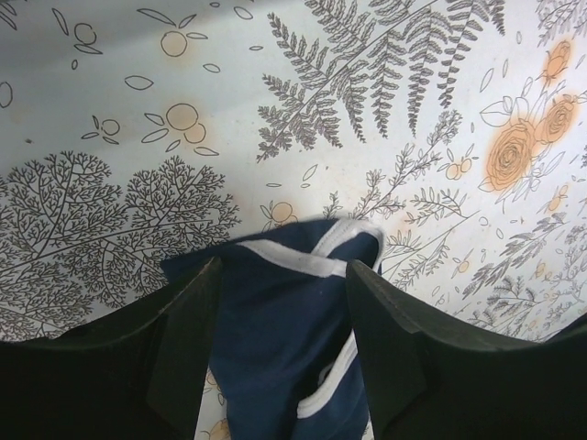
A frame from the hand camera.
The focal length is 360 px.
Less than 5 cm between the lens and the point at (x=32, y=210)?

No.

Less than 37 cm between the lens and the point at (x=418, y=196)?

Yes.

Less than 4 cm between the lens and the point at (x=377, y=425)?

No.

